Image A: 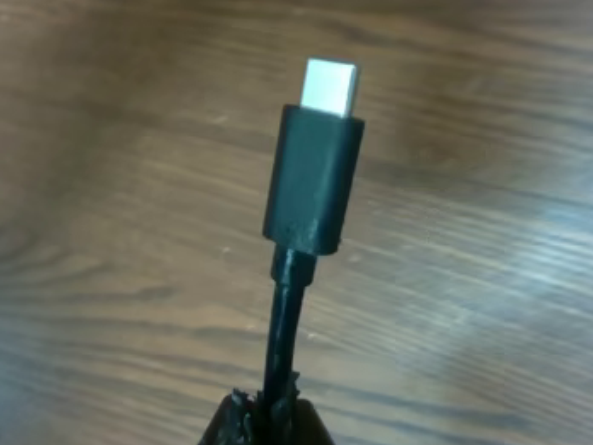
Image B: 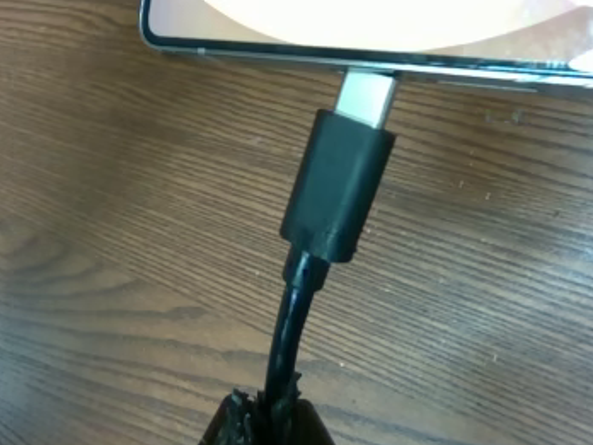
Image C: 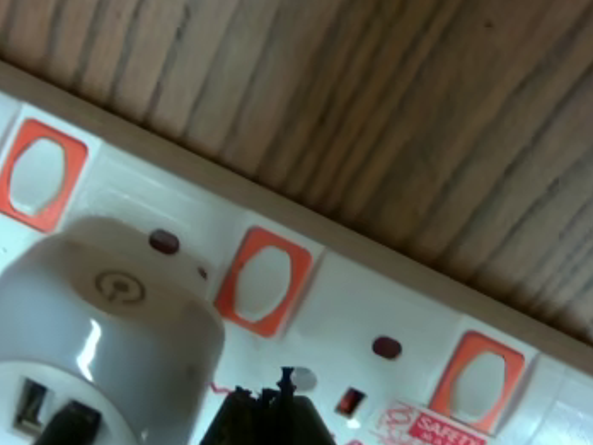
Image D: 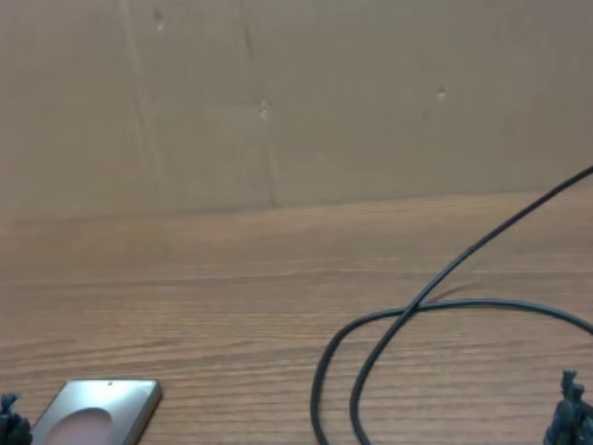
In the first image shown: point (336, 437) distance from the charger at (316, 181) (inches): 8
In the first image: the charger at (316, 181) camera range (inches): 3
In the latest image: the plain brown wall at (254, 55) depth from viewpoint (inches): 23
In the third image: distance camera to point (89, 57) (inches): 5
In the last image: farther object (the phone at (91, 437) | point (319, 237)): point (319, 237)
